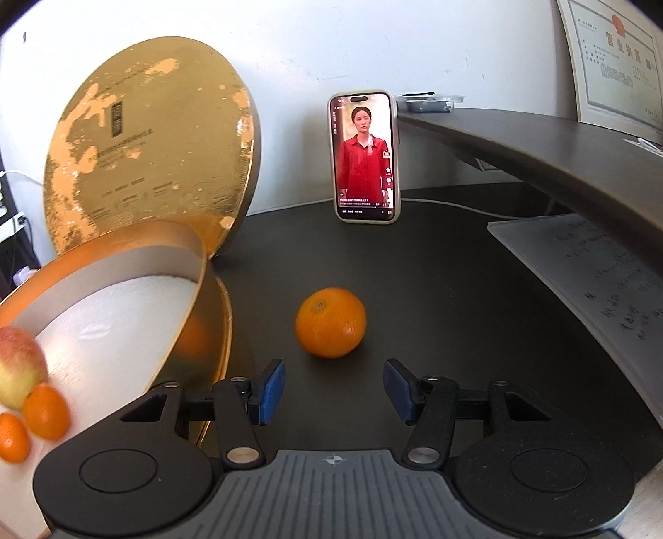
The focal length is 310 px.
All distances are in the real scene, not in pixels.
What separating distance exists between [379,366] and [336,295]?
0.054 meters

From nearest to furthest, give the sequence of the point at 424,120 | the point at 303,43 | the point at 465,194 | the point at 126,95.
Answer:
the point at 424,120 → the point at 126,95 → the point at 303,43 → the point at 465,194

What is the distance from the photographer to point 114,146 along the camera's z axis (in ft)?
0.939

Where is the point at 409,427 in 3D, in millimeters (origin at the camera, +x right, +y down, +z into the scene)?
(42, 76, 159)

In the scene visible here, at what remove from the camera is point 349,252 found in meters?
0.319

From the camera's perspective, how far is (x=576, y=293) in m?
0.215

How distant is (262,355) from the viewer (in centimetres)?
21.8

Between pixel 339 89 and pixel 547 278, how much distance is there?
0.355 meters

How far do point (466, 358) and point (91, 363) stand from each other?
307 mm

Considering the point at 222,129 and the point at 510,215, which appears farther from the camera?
the point at 510,215

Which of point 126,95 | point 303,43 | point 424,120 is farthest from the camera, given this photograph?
point 303,43

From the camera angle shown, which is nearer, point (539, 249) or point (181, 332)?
point (181, 332)

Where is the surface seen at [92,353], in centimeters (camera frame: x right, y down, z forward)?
(-22.7, 5.8, 21.8)

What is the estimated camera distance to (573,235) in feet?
0.941

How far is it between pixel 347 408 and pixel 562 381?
0.475ft

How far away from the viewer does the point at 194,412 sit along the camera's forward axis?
8.2 cm

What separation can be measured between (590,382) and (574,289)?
10.6 centimetres

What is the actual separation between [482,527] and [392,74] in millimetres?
476

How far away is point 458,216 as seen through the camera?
0.358 metres

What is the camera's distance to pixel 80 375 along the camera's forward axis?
0.197m

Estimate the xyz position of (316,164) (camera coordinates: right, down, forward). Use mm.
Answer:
(-28, -187, 428)

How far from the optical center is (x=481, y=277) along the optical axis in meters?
0.256

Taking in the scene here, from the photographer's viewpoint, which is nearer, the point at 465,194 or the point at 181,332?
the point at 181,332
